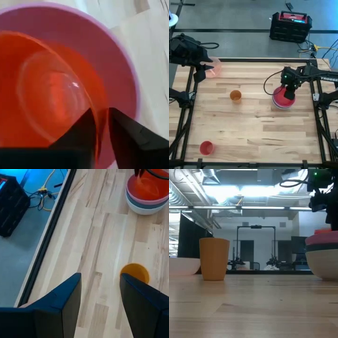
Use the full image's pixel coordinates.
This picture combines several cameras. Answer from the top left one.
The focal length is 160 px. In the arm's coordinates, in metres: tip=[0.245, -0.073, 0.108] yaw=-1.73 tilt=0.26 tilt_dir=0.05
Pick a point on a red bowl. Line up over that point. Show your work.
Red bowl: at (34, 93)
Going straight down, the gripper lands at: (100, 92)
Offset right in the image ~ -0.065 m
Offset up in the image ~ 0.010 m
Image right, in the arm's axes = (cos(yaw), sin(yaw)) = (cos(-1.73), sin(-1.73)) = (-0.159, -0.987)
Image up, in the arm's axes = (-sin(yaw), cos(yaw)) = (0.987, -0.159)
Move = offset right * image right + offset up * image up = -0.065 * (-0.159, -0.987) + 0.010 * (0.987, -0.159) = (0.020, 0.063) m
Target = tip + move = (0.245, -0.073) + (0.020, 0.063) = (0.265, -0.010) m
Distance to move = sqrt(0.020**2 + 0.063**2) = 0.066 m
Lined up before moving (within 0.02 m)? 0.066 >= 0.02, so no
